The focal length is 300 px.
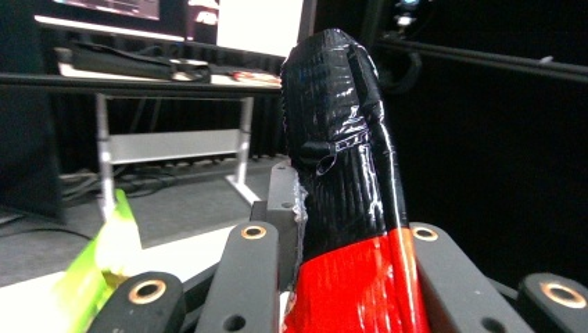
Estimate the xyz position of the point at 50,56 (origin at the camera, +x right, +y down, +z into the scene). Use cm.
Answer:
(-87.5, -39.8, 107.4)

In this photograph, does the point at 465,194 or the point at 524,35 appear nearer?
the point at 524,35

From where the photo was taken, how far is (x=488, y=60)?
3.480 feet

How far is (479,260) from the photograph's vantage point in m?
1.196

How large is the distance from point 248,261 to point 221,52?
186.6 cm

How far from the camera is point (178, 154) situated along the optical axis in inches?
66.81

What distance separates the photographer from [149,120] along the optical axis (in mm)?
1690

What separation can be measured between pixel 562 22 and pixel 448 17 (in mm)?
375

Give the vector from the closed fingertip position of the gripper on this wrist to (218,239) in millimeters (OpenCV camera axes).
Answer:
(-130, 108, 367)

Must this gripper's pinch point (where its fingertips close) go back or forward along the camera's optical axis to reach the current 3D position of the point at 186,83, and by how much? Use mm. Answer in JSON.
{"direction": "forward", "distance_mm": 906}

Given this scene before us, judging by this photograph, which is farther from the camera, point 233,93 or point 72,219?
point 72,219

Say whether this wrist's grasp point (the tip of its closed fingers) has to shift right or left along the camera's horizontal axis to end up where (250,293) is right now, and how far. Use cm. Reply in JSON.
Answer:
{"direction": "left", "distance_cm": 1.8}

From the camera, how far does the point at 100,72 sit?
3.200 feet

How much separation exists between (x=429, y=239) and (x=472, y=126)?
4.197 feet

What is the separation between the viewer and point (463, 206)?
47.99 inches

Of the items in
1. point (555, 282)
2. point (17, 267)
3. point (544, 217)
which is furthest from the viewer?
point (17, 267)

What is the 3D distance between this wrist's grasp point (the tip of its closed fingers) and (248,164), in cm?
226.1

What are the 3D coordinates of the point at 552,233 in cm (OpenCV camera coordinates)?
(86.6, 22.4, 99.9)

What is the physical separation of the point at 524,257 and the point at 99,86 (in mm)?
1513

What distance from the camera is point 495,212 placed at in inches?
44.42

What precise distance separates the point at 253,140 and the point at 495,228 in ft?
5.561

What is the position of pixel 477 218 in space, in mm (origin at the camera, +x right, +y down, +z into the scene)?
(725, 204, 1180)

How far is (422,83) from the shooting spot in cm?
130.2

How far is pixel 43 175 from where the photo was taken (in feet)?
3.750

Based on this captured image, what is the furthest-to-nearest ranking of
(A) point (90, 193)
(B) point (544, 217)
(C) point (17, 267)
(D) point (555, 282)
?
(A) point (90, 193) > (C) point (17, 267) > (B) point (544, 217) > (D) point (555, 282)

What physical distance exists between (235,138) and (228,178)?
32.6 centimetres
